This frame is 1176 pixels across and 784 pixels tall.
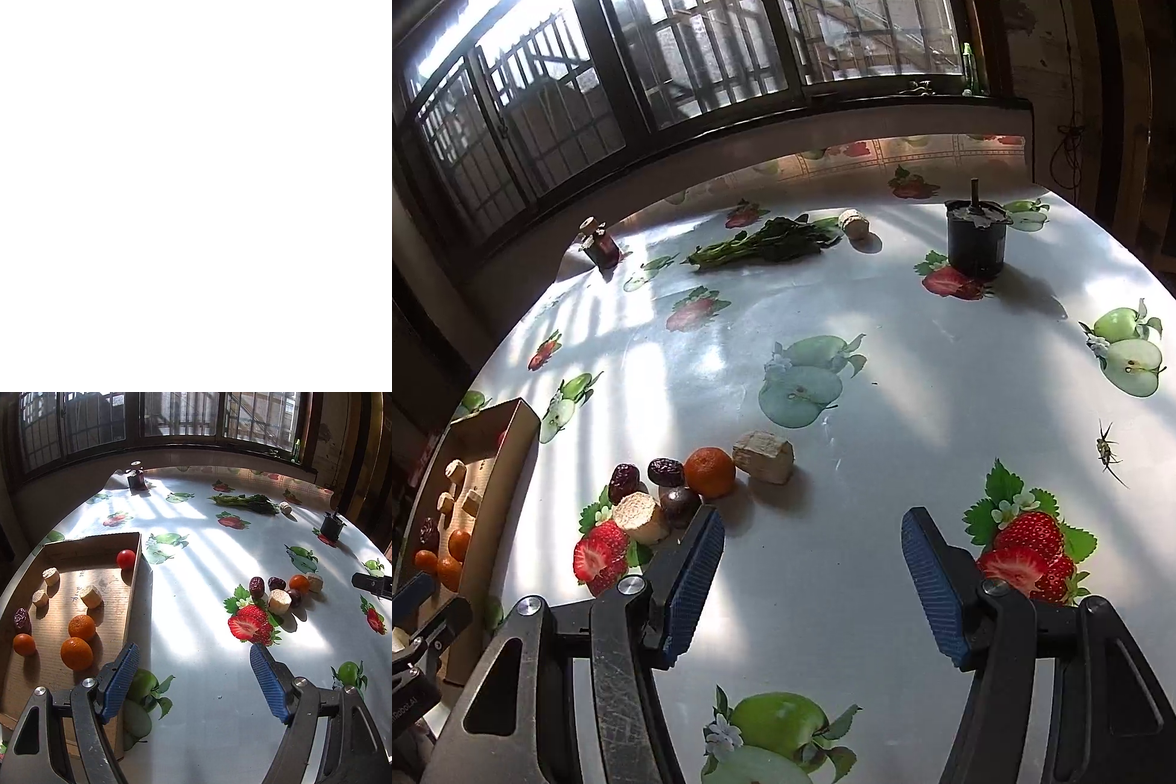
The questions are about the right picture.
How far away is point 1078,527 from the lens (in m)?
0.14

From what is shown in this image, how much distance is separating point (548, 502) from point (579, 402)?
0.12 meters

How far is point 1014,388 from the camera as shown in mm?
216

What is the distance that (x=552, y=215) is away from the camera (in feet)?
4.05

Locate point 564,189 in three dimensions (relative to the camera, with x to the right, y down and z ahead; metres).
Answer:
(-0.988, -0.912, 1.258)

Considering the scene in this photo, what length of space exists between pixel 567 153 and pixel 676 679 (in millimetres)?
1914

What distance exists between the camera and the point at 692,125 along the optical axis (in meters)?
1.08

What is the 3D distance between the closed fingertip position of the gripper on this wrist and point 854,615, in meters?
0.08

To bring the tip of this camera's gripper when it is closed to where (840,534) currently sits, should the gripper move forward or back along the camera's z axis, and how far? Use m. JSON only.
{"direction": "forward", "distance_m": 0.062}

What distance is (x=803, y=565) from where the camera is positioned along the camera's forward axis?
0.18 m

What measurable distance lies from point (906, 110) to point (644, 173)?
0.93 metres

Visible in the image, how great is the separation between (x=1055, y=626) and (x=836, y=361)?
239 millimetres

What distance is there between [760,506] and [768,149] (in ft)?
3.96

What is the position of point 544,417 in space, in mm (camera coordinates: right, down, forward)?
(-270, 24, 352)

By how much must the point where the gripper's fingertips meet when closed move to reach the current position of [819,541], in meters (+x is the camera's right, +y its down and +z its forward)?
(0.008, 0.036, 0.063)

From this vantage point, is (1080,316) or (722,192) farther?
(722,192)

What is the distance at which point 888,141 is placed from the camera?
1.492 ft

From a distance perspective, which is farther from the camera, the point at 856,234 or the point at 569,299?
the point at 569,299

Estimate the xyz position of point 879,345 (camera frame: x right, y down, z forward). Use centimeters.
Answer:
(7.2, -3.6, 27.6)

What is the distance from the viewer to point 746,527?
0.21 metres

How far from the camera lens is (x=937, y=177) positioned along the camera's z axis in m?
0.47

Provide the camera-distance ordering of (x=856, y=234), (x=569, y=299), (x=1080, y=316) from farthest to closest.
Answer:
(x=569, y=299) > (x=856, y=234) > (x=1080, y=316)

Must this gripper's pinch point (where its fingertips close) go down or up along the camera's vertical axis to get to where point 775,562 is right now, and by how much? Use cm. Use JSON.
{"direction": "down", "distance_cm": 4.8}

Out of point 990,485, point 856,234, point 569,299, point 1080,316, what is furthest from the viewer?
point 569,299

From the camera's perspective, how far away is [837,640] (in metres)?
0.15

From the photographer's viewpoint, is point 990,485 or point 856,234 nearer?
point 990,485

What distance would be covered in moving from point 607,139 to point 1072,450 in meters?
1.78
